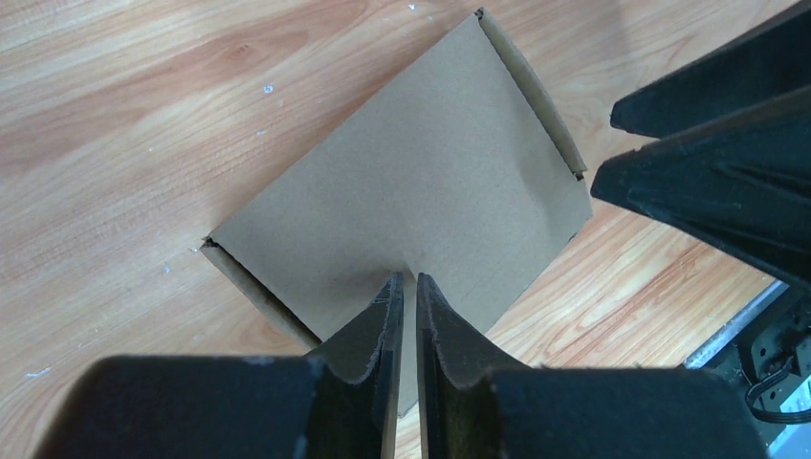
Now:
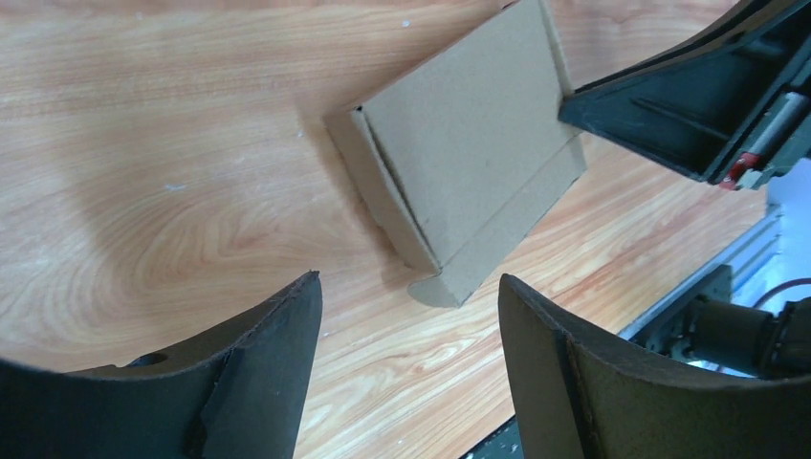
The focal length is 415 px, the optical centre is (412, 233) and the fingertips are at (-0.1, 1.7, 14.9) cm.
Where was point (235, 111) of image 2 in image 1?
[80, 273]
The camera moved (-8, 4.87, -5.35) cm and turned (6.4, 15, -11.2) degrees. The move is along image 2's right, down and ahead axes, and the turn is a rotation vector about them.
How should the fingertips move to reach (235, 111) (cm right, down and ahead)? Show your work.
Same point in image 1: (80, 273)
Lens distortion: small
Without the rotation = (80, 273) rotated by (-6.4, -15, 11.2) degrees = (-165, 240)
Disparity in x = -165 − 235 = -400 px
Pixels from centre = -165 − 412 = -577 px
Depth = (focal length × move right − pixels from centre × move ahead) ÷ disparity = (415 × (-8) − (-577) × (-5.35)) ÷ (-400) = (-3320 − 3086.95) ÷ (-400) = -6406.95 ÷ (-400) = 16.0 cm
Right of the camera = (x − centre x) × depth ÷ focal length = (235 − 412) × 16.0 ÷ 415 = -6.8 cm
Down from the camera = (y − centre y) × depth ÷ focal length = (111 − 233) × 16.0 ÷ 415 = -4.7 cm
Offset = (right, down, depth) − fingertips = (-6.8, -4.7, 16.0) − (-0.1, 1.7, 14.9) = (-6.7, -6.4, 1.1) cm
Between the fingers? no
